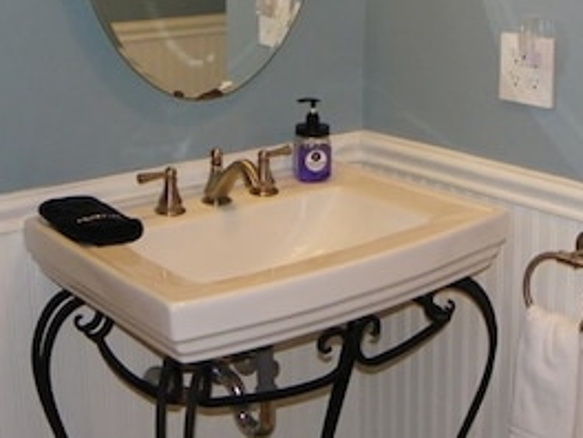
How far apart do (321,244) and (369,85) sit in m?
0.40

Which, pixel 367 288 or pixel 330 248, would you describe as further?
pixel 330 248

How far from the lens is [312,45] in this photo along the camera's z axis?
2.10 meters

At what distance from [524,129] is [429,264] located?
0.38 m

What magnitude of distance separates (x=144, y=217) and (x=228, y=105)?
30 cm

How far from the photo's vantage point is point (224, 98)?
1992 mm

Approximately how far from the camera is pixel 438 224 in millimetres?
1723

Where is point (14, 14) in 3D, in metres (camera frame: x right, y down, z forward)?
(-0.45, -0.33, 1.70)

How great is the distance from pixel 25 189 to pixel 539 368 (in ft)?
3.10

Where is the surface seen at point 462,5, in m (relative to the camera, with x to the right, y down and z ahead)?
(0.33, -0.41, 1.93)

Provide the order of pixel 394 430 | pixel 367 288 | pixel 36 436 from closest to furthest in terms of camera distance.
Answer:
pixel 367 288
pixel 36 436
pixel 394 430

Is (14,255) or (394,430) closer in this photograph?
(14,255)

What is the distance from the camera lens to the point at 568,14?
5.73 ft

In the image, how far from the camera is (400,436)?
7.51 ft

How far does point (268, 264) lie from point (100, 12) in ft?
1.78

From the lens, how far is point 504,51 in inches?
73.1

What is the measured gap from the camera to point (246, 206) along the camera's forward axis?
1905 mm

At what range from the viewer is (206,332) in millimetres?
1430

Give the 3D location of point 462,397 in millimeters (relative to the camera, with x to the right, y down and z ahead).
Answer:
(352, 363, 2110)

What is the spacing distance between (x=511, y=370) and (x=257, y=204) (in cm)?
59

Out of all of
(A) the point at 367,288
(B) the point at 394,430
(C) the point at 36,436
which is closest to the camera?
(A) the point at 367,288

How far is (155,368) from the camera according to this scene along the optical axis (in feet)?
6.51

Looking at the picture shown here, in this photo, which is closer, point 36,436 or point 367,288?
point 367,288
